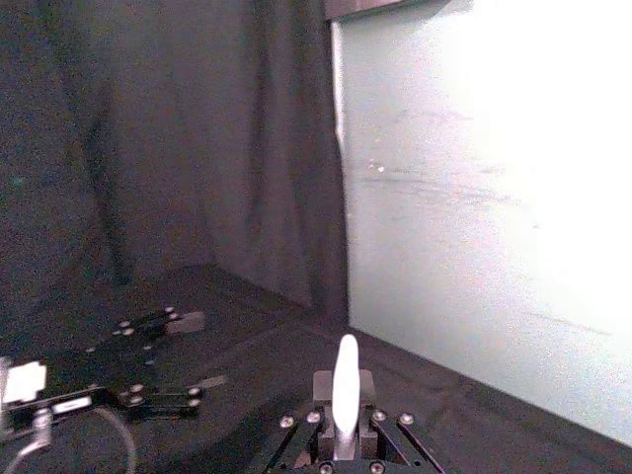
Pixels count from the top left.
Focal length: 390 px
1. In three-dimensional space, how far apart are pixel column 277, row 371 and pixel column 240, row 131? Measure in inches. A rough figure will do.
19 in
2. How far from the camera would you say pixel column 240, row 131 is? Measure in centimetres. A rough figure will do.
78 cm
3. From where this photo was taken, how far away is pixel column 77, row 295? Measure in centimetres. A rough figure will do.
69 cm
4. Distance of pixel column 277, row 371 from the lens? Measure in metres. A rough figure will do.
0.48 m
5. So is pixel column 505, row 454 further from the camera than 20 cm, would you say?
Yes
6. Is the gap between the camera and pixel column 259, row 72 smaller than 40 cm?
No
